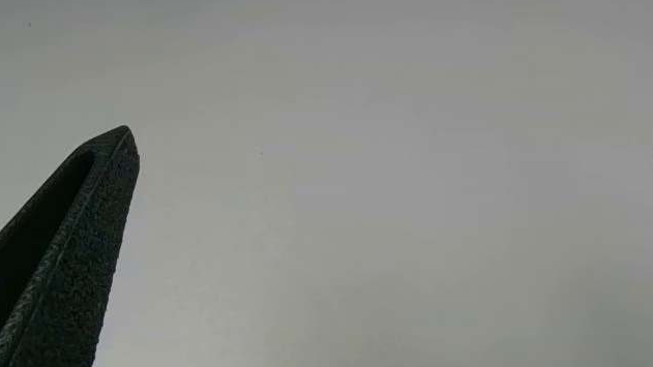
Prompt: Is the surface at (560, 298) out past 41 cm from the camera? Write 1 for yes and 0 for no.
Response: 0

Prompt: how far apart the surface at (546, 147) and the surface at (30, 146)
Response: about 25.4 cm

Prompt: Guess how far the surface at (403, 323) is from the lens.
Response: about 24.7 cm

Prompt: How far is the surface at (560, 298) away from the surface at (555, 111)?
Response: about 11.6 cm

